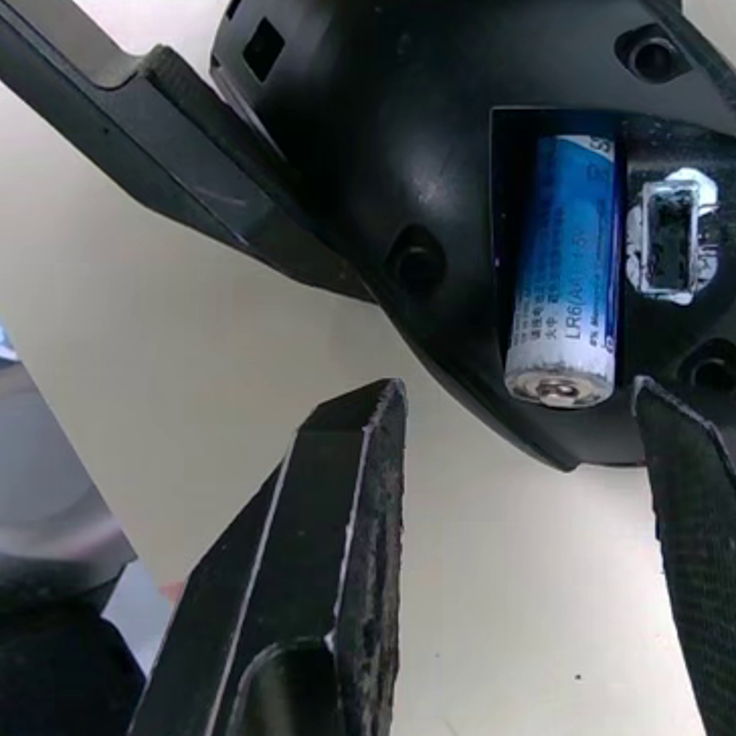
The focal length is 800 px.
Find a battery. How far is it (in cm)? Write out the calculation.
Pixel: (561, 360)
Edge pixels: (559, 407), (570, 137)
Size in the image = sqrt((570 - 559)^2 + (407 - 137)^2) = 270 px
Physical size: about 3.7 cm
Depth = focal length * physical size / size in the image = 800 * 3.7 / 270 = 11.0 cm
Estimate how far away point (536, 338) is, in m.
0.10
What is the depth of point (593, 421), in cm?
11.4
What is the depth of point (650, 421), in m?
0.10
